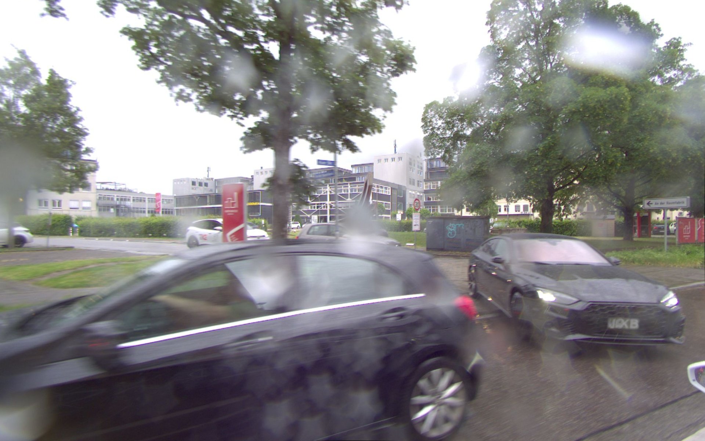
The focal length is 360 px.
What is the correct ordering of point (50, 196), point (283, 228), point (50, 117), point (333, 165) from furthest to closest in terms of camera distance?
point (50, 196)
point (50, 117)
point (333, 165)
point (283, 228)

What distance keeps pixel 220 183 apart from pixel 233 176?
2.41 feet

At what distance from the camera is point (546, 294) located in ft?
15.0

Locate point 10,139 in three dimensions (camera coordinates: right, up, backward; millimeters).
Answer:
(-15908, 3729, -16680)

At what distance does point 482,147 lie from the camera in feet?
57.1

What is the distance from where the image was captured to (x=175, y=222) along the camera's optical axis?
35.3 meters

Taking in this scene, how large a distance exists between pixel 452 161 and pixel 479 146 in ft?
17.0

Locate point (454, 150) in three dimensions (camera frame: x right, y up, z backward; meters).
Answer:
(6.14, 4.30, -22.33)

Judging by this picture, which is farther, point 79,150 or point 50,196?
point 50,196

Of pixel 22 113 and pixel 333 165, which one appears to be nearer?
pixel 333 165

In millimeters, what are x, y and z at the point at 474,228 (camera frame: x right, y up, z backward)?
(5837, -242, -17600)

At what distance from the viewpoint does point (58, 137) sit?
17.3 m

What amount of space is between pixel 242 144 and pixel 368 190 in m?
21.5

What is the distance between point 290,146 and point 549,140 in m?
12.9

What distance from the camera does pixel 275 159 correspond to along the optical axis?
21.8ft

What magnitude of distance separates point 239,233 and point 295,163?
17.8 feet

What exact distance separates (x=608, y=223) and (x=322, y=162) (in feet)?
117

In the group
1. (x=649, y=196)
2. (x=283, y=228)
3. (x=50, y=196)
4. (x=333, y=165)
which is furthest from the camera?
(x=50, y=196)

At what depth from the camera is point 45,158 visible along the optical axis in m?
16.3

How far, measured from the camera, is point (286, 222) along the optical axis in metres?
6.81

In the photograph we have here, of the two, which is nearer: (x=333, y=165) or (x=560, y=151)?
(x=333, y=165)

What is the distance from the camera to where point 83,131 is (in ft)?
59.4

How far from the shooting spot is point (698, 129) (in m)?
16.2
